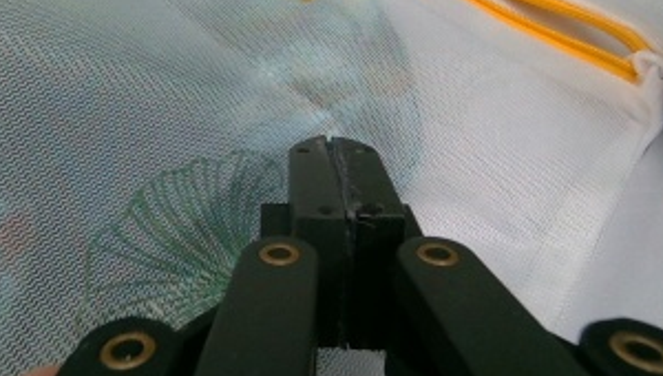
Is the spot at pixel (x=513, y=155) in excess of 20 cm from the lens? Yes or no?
No.
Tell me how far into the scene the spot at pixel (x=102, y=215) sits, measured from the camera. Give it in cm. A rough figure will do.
10 cm.
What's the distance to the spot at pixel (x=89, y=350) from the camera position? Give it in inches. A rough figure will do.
2 in.
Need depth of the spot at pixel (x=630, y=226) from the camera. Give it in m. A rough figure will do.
0.13 m.
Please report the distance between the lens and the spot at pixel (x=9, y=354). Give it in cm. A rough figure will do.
9 cm.
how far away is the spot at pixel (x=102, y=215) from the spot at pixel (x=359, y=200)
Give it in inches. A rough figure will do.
2 in.
